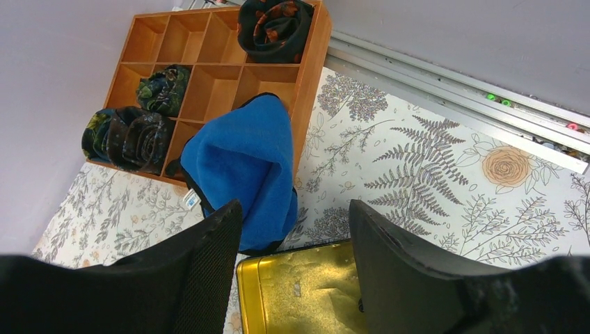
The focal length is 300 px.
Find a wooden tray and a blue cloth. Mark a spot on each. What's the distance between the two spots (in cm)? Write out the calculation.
Wooden tray: pixel (189, 37), depth ~ 50.1 cm
Blue cloth: pixel (236, 156), depth ~ 30.4 cm
Difference in the image plane ~ 24.1 cm
Depth difference = 50.1 - 30.4 = 19.7 cm
Distance = sqrt(difference in the image plane**2 + depth difference**2) = sqrt(24.1**2 + 19.7**2) = 31.1 cm
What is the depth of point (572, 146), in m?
0.297
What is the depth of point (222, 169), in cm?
30.1
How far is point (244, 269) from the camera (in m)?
0.326
